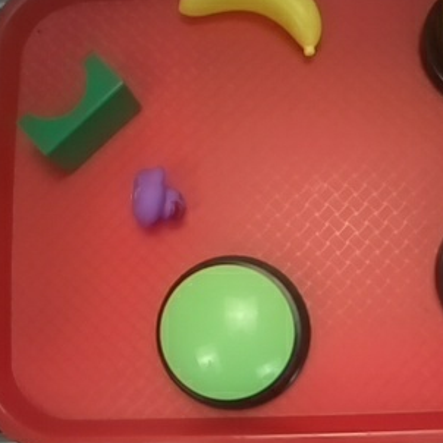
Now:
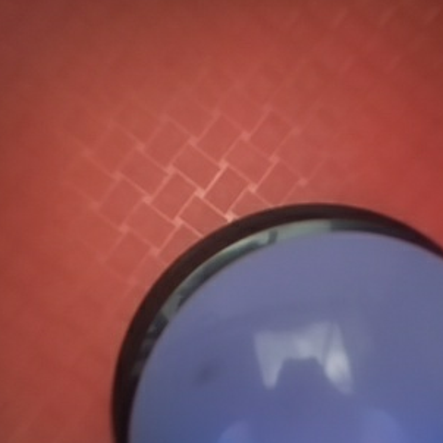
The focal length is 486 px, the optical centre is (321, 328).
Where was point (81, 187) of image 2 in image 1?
[429, 186]
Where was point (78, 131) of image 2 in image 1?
[429, 167]
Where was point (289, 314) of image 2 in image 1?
out of view
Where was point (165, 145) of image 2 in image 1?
out of view
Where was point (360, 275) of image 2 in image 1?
out of view
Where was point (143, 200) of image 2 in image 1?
out of view
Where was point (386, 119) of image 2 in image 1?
out of view
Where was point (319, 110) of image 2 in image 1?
out of view
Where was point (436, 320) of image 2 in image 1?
out of view
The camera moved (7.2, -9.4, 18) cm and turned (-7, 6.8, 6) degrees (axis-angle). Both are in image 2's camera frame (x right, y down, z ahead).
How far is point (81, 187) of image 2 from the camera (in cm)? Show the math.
In image 1: (429, 186)
Lens distortion: too large to triangulate
Depth ≈ 10.3 cm
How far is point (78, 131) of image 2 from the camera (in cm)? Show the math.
In image 1: (429, 167)
Lens distortion: too large to triangulate
Depth ≈ 10.2 cm
